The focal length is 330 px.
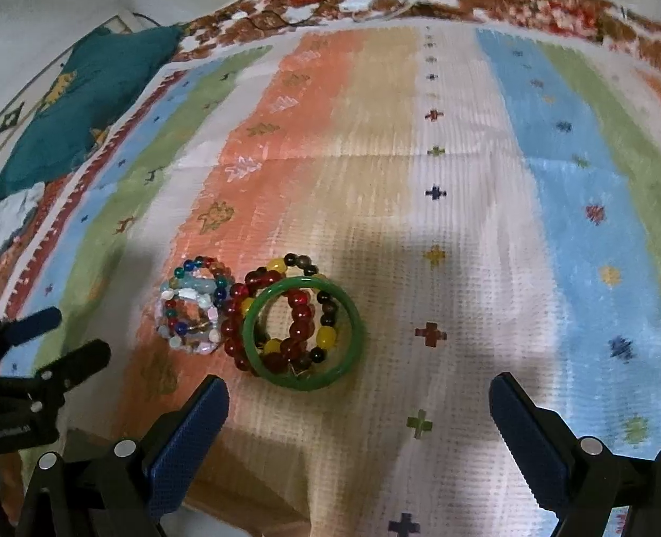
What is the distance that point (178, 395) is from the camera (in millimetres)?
202

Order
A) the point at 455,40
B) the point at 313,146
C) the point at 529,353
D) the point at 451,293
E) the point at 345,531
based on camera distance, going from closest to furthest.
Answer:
1. the point at 345,531
2. the point at 529,353
3. the point at 451,293
4. the point at 313,146
5. the point at 455,40

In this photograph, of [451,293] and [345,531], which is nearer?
[345,531]

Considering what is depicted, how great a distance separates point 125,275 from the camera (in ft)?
0.920

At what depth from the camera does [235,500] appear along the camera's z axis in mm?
141

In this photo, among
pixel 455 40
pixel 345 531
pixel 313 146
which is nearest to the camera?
pixel 345 531

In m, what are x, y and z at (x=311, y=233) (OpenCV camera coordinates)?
(-0.014, -0.027, 0.250)

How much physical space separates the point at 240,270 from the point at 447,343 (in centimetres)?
15.9

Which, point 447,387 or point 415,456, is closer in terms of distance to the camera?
point 415,456

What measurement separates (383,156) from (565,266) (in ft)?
0.593

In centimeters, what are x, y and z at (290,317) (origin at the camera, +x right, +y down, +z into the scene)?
(-2.7, 3.3, 21.7)

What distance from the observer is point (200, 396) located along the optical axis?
91 mm

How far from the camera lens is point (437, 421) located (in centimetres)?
15.6

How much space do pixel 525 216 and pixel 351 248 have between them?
0.135 meters

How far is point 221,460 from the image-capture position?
0.569ft

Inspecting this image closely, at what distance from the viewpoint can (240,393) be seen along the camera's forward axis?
0.196 meters

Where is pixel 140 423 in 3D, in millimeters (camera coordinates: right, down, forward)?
(-147, 112, 196)

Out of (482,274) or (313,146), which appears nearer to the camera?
(482,274)

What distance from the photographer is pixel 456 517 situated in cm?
12.3

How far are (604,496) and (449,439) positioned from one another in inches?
4.70

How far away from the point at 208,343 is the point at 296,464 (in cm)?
10.0

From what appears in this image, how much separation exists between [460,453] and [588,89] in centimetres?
48.6

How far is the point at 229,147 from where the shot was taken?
13.76 inches
